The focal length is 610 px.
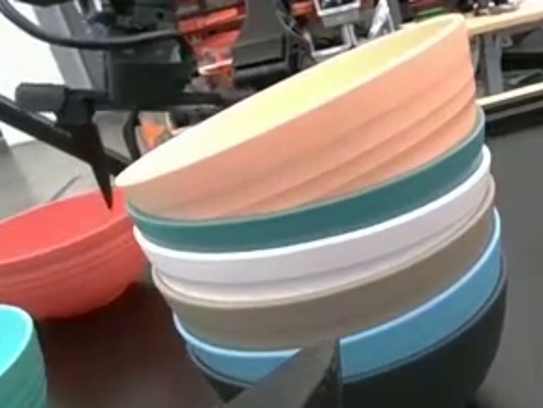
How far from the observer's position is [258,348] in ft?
0.730

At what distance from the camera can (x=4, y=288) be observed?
1.633 ft

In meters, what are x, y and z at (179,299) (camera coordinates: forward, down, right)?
(0.231, 0.035, -0.032)

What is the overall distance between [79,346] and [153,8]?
0.860 feet

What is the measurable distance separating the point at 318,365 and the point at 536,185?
493 millimetres

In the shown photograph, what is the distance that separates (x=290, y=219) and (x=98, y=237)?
330mm

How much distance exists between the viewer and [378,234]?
7.84 inches

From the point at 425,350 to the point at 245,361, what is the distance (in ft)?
0.218

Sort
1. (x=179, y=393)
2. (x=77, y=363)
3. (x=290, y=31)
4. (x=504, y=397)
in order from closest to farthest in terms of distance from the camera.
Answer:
(x=504, y=397), (x=179, y=393), (x=77, y=363), (x=290, y=31)

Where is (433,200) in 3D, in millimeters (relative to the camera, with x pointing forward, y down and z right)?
(204, -1, 55)

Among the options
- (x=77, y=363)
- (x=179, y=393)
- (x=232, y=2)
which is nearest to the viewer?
(x=179, y=393)

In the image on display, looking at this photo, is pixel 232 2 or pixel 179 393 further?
pixel 232 2

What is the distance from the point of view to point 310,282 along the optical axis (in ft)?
0.673

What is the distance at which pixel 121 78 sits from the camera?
490 millimetres

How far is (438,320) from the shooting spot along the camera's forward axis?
0.699ft

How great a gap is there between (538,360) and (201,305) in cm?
19.4

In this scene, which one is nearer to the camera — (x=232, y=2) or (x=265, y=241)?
(x=265, y=241)

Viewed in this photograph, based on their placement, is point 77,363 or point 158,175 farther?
point 77,363

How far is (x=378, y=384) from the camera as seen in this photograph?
0.701ft

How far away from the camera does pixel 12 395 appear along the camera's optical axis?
312 millimetres

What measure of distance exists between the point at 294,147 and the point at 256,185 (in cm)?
1.7

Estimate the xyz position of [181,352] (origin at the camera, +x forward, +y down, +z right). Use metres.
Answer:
(0.444, 0.106, -0.062)

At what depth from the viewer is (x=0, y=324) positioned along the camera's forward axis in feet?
1.248
